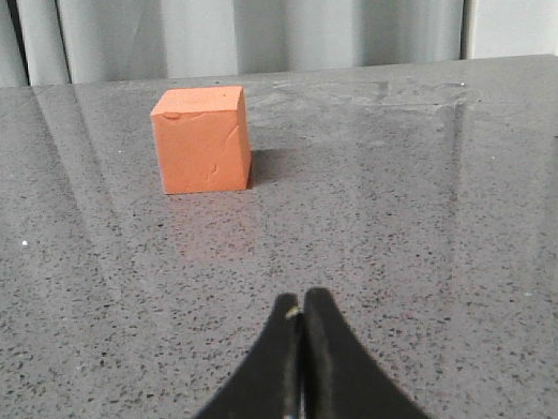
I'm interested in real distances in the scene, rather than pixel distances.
point [451, 74]–point [112, 40] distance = 439 mm
camera depth of point [46, 20] = 683 mm
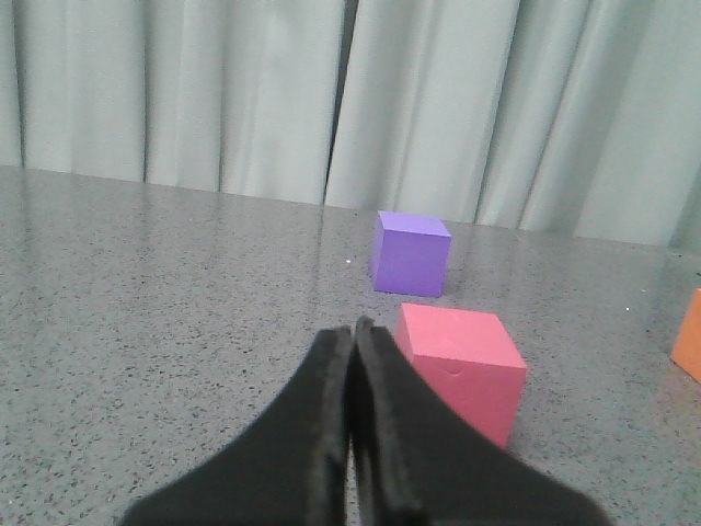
point [341, 136]–point [377, 153] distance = 56 mm
camera depth of point [377, 153] = 724 mm
